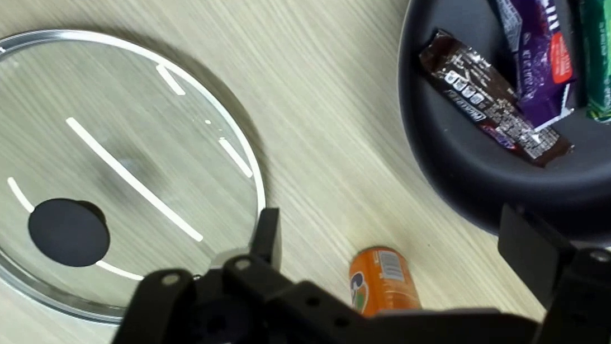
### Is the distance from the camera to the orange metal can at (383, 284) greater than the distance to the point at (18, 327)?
no

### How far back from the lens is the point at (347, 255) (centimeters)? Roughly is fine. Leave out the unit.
38

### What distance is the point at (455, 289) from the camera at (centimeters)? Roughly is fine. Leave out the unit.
40

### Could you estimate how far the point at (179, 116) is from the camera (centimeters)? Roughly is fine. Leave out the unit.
33

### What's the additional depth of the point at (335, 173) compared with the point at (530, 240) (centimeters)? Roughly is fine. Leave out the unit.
21

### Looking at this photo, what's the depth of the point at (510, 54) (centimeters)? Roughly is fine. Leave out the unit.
30

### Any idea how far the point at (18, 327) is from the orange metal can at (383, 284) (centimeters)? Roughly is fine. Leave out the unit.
38

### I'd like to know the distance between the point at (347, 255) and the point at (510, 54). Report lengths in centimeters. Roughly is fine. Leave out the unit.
22

